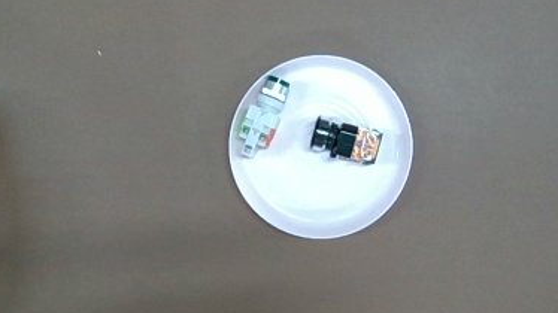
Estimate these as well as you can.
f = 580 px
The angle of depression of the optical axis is 85°.
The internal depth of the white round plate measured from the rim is 1.4cm.
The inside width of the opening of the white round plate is 17.5cm.
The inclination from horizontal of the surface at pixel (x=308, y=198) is 1°.
